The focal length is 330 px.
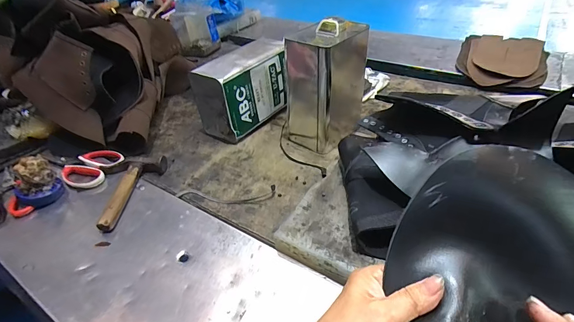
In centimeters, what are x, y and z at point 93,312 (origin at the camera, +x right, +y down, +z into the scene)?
(-26.0, 20.4, 44.2)

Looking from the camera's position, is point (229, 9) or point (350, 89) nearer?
point (350, 89)

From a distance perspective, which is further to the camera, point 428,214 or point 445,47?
point 445,47

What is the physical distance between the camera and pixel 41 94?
677mm

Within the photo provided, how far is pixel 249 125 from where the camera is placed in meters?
0.75

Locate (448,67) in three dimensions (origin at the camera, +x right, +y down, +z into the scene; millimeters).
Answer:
(477, -277, 971)

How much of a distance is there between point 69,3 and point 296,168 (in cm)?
57.7

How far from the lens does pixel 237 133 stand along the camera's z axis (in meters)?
0.73

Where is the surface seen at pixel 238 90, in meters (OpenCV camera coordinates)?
(-0.101, -0.146, 0.681)

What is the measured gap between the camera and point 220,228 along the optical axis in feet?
1.77

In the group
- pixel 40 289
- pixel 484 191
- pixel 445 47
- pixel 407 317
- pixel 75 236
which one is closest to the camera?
pixel 407 317

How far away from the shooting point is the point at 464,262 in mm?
238

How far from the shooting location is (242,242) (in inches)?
20.14

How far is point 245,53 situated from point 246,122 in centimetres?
15.2

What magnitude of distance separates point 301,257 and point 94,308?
0.29m

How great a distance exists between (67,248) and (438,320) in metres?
0.56

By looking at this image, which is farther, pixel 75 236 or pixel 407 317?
pixel 75 236

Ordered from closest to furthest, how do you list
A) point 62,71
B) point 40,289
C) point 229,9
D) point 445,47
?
1. point 40,289
2. point 62,71
3. point 445,47
4. point 229,9

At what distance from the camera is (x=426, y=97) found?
1.789 ft

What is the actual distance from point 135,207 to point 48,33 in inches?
15.24

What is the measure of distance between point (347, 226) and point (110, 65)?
601 millimetres

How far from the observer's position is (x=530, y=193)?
23.9 cm

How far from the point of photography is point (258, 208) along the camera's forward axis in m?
0.58
